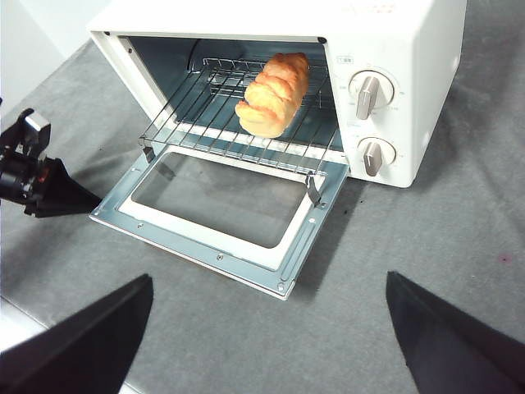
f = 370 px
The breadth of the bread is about 0.056 meters.
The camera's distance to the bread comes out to 0.388 meters.
